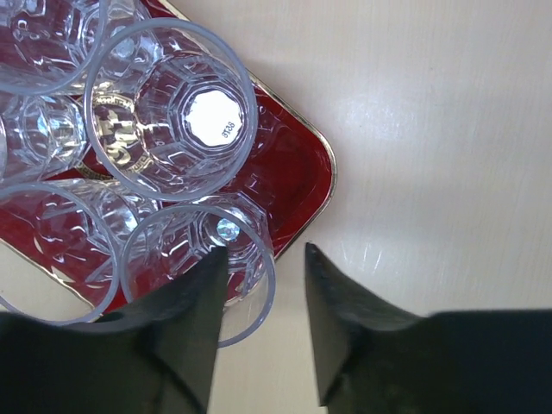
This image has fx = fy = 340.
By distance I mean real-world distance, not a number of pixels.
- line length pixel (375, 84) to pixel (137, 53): 12.4 cm
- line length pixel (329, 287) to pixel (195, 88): 13.3 cm
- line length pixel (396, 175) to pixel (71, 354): 18.2 cm
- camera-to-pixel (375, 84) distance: 18.2 cm
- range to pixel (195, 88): 17.9 cm
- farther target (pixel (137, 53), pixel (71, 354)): pixel (137, 53)
